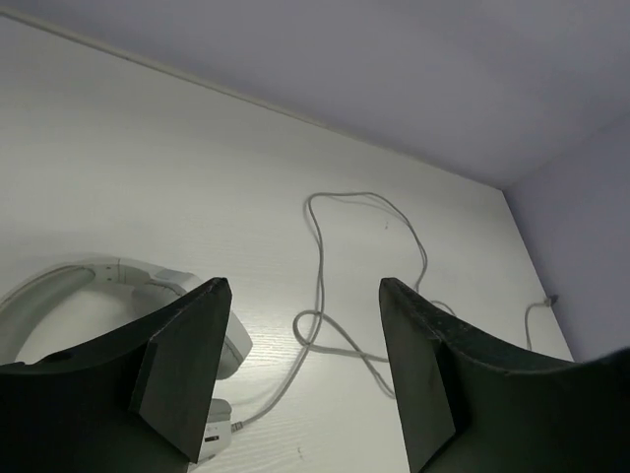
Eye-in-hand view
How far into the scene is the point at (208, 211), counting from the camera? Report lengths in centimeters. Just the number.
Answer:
48.7
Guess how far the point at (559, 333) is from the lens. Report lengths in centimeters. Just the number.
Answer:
80.5
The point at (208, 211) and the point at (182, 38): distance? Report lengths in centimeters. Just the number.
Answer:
26.1
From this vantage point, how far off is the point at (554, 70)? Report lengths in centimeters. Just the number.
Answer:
67.0
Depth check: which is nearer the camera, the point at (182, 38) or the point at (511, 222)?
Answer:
point at (182, 38)
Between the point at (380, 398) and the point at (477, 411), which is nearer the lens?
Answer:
point at (477, 411)
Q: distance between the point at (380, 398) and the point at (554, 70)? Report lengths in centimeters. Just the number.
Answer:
63.0
